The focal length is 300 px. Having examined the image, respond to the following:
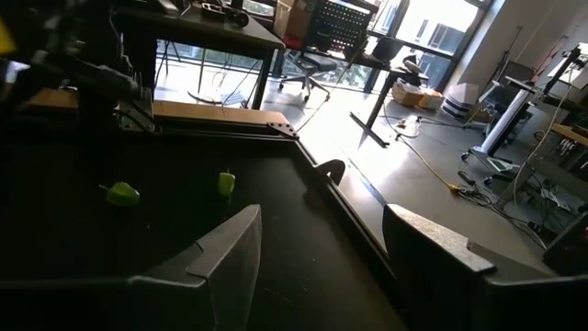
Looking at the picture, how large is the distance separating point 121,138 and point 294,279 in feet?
1.221

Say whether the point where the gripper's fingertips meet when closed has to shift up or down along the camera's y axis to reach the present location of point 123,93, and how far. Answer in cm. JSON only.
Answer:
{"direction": "up", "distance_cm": 9.0}

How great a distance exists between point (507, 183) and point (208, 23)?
3422mm

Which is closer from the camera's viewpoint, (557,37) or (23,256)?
(23,256)

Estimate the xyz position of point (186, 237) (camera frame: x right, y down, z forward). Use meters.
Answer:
(-0.144, 0.090, 0.377)

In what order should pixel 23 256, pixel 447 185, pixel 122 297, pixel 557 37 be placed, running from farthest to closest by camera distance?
pixel 557 37 → pixel 447 185 → pixel 23 256 → pixel 122 297

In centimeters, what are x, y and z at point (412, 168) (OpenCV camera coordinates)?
(114.5, 2.0, 300.6)

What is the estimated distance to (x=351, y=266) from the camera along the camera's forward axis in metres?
0.426

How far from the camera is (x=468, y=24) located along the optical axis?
473.6 centimetres

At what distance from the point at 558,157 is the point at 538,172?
186 mm

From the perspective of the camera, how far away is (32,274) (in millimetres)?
286

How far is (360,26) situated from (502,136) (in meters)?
2.487

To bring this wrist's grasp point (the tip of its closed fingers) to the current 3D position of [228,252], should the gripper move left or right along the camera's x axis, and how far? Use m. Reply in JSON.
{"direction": "left", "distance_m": 0.027}

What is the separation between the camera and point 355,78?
4.498m

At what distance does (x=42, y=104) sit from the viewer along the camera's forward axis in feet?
1.632

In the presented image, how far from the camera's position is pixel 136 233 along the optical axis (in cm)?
36.0

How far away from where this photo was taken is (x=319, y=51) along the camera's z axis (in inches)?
91.11

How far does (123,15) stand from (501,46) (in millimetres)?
5835

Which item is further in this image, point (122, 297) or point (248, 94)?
point (248, 94)

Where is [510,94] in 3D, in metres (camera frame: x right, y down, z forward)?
(2.881, -0.990, 4.038)

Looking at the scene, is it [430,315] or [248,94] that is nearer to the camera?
[430,315]

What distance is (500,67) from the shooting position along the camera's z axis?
5.035 meters

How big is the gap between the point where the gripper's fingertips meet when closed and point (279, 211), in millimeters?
373

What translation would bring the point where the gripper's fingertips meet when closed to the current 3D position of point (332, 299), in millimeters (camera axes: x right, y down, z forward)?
(30, 145, 258)

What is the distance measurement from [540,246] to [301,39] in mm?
2542

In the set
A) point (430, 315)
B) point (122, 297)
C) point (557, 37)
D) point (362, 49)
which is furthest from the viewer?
point (557, 37)

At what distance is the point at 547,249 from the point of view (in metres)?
2.274
